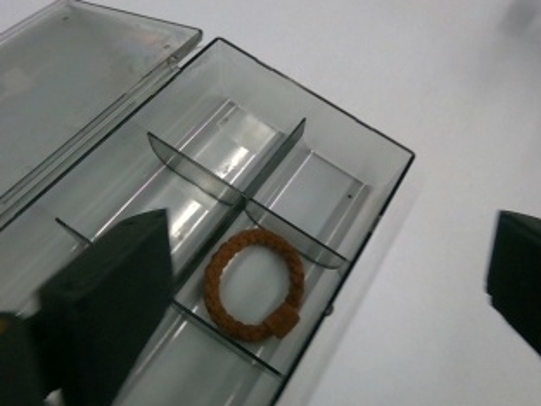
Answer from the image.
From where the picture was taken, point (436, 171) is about 237 millimeters away.
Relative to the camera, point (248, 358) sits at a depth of 178 millimeters.
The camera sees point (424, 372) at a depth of 184 millimeters.
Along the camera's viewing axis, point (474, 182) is 237 millimeters out.
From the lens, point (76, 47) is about 243 millimeters away.
